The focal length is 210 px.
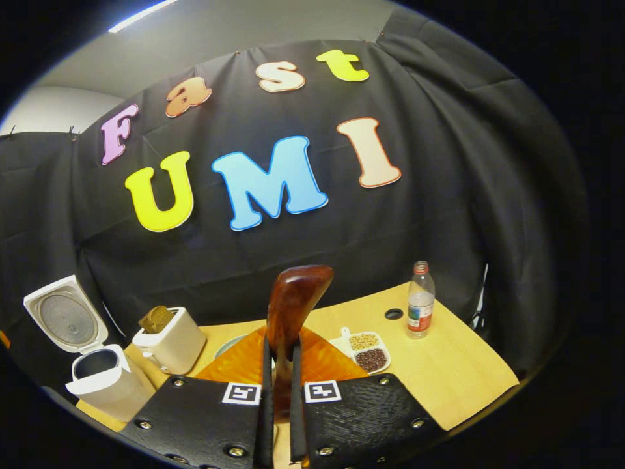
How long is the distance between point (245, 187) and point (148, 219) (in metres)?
0.447

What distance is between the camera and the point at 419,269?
384 millimetres

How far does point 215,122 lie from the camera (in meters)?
0.640

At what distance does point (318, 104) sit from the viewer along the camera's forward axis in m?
0.654

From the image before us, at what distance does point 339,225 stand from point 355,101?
1.855ft

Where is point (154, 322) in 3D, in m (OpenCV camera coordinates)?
(-0.415, 0.275, 0.395)

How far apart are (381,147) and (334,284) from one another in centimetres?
60.3

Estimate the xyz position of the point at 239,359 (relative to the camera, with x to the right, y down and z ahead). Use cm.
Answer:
(-3.5, 7.5, 8.6)

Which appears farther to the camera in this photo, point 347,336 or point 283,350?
point 347,336

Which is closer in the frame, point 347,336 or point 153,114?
point 347,336

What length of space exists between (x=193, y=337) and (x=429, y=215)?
0.944 m

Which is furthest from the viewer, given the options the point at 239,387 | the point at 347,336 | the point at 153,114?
the point at 153,114

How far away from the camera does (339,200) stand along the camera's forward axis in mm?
711

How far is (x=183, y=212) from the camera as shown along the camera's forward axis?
0.679m

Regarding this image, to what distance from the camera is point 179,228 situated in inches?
27.01

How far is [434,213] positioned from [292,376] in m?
0.782

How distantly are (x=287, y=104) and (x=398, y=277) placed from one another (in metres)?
0.864

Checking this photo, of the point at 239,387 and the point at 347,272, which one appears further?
the point at 347,272

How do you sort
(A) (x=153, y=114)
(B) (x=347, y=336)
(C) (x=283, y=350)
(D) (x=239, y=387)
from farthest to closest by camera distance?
(A) (x=153, y=114) > (B) (x=347, y=336) > (C) (x=283, y=350) > (D) (x=239, y=387)

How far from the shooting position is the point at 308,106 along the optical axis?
0.654 metres

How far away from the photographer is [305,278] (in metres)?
0.091

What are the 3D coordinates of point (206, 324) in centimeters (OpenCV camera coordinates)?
(-45.5, 46.1, 76.0)

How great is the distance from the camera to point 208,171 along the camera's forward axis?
0.670 m
